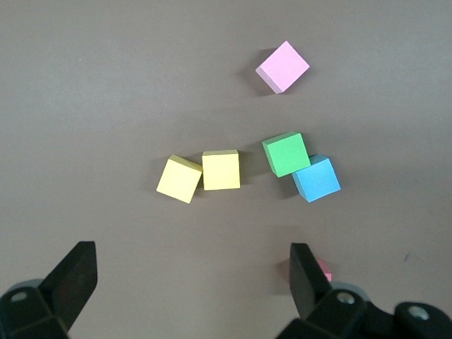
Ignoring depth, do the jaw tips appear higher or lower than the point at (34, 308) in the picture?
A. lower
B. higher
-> B
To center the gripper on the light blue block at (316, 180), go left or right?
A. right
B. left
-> A
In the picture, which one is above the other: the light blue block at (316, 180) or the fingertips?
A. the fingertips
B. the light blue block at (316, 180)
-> B
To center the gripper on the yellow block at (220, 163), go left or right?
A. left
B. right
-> B
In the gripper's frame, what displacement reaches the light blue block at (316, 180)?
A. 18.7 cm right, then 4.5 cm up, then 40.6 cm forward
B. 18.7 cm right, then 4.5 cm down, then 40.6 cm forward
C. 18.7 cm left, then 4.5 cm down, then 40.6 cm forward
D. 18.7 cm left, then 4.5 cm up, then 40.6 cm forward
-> B
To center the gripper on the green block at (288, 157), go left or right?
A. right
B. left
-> A
